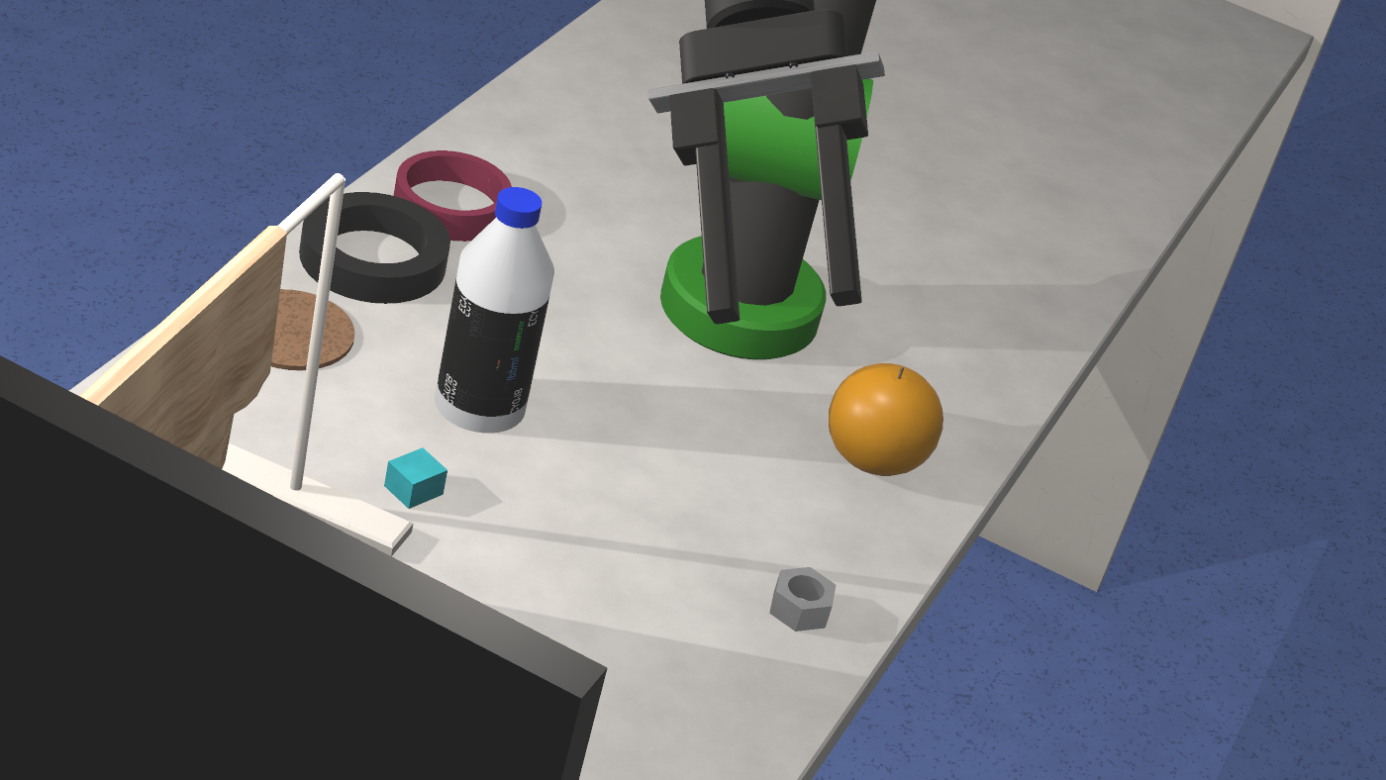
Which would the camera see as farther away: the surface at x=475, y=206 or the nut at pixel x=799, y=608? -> The surface at x=475, y=206
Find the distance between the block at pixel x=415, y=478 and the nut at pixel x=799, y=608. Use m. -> Approximately 0.27 metres
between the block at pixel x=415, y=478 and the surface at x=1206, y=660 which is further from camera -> The surface at x=1206, y=660
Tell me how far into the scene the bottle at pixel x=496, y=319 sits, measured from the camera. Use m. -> Approximately 1.65 metres
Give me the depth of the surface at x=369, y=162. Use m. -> Approximately 3.37 metres
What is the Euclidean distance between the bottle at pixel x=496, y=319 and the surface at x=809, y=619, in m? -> Approximately 0.29 metres
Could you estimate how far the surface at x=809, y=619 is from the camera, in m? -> Approximately 1.61 metres
